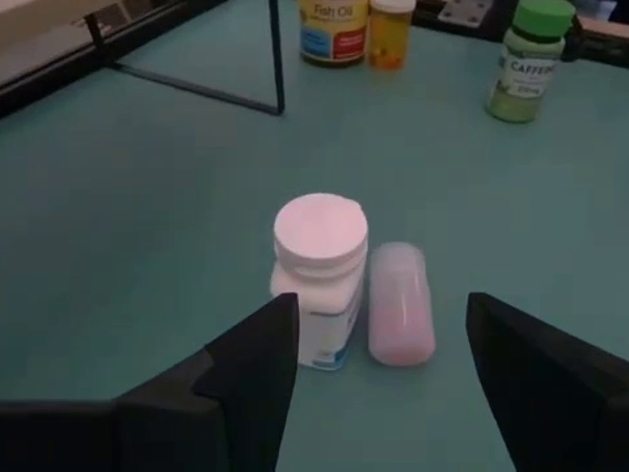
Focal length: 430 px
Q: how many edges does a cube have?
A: 12 edges
Q: Not the length, the width: how wide is the small pinkish bottle at pixel column 400, row 304?
A: 31 millimeters.
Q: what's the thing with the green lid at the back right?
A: It's a bottle labelled as caffeine.
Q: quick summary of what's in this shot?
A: Dark gripper fingers are near a white bottle and a pinkish one on a green surface, with more pill and supplement containers at the back.
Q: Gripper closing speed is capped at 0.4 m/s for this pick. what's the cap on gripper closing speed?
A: The closing speed is capped at 0.4 m/s.
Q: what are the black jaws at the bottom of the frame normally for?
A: They're for gripping and holding objects.
